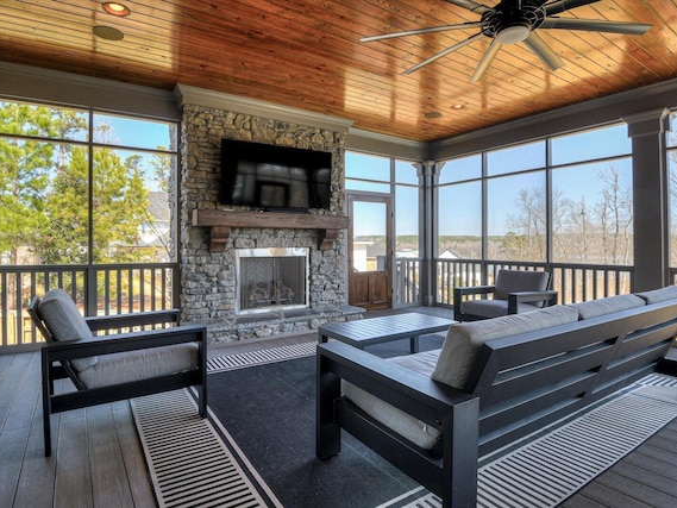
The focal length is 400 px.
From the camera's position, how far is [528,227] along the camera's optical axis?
614cm

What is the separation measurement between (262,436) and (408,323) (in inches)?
70.1

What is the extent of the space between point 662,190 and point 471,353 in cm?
468

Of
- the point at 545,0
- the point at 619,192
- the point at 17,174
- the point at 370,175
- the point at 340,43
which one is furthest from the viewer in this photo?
the point at 370,175

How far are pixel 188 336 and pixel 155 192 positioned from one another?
301cm

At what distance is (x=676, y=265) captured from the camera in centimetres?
461

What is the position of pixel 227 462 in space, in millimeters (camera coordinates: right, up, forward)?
(-606, -1141, 2179)

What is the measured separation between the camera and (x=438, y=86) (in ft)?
15.5

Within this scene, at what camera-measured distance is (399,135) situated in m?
6.97

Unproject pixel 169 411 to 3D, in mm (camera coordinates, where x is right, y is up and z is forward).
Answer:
(-1208, -1123, 2849)

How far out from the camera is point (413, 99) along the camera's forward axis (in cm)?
520

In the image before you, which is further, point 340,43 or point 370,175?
point 370,175

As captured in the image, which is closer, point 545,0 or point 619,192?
point 545,0

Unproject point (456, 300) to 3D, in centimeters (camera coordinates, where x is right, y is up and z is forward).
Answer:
(145, -57, 485)

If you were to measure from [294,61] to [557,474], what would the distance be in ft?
13.4

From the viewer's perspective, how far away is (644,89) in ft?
15.4

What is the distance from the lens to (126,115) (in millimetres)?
4871

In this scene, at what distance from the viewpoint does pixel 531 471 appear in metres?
2.08

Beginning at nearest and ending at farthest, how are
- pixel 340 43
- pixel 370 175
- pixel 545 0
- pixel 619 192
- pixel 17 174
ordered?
pixel 545 0 < pixel 340 43 < pixel 17 174 < pixel 619 192 < pixel 370 175

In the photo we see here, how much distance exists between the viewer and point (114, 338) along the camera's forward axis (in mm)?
2444

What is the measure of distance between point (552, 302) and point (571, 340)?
3261 mm

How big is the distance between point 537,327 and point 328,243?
436cm

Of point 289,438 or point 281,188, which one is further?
point 281,188
